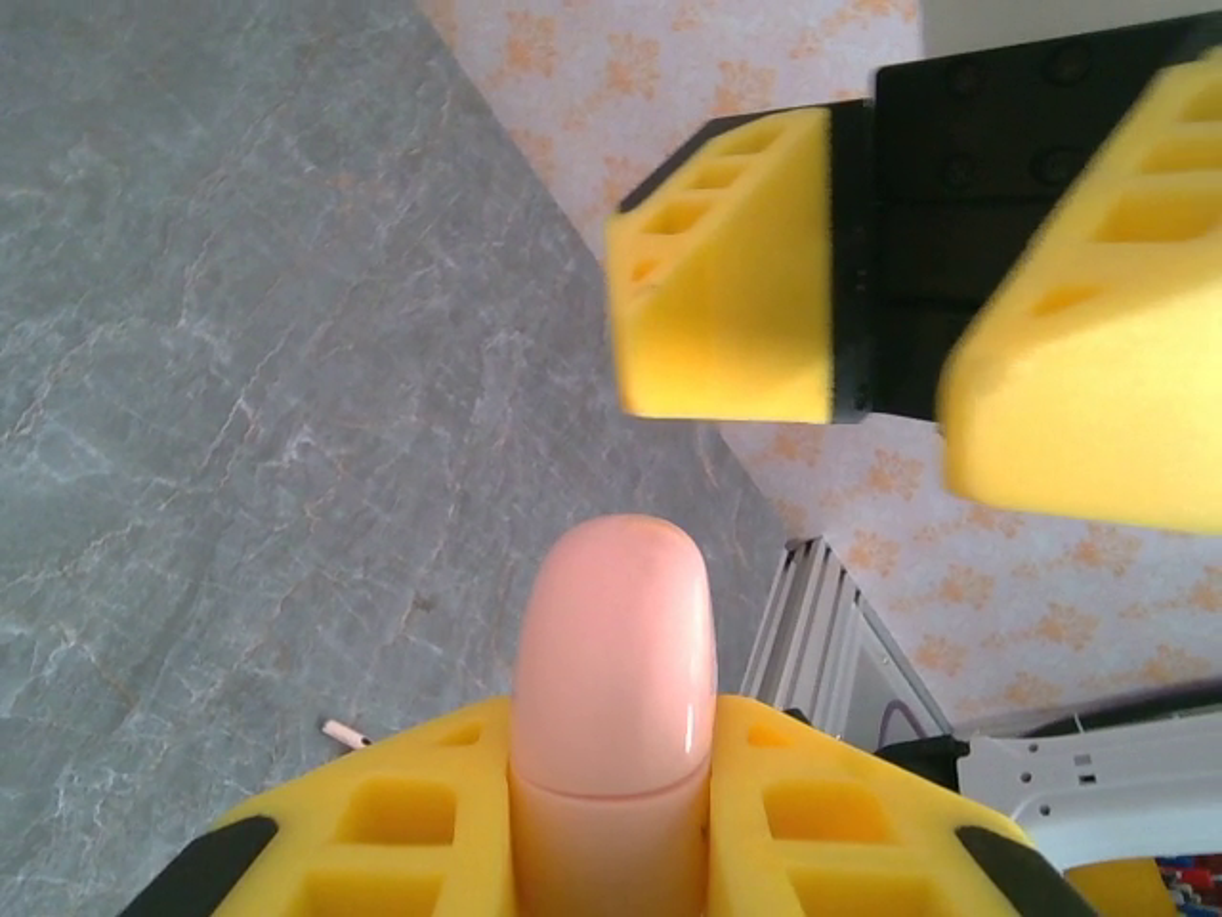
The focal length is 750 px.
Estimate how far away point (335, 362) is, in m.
0.40
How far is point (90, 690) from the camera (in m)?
0.27
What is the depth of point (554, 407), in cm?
52.2
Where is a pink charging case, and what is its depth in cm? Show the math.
Pixel: (615, 650)
Edge pixels: (510, 715), (715, 715)
Size in pixels = 715 − 510 = 205 px
Physical size ≈ 2.0 cm
Distance from the camera = focal length × physical size ÷ size in pixels = 750 × 2.0 ÷ 205 = 7.3 cm
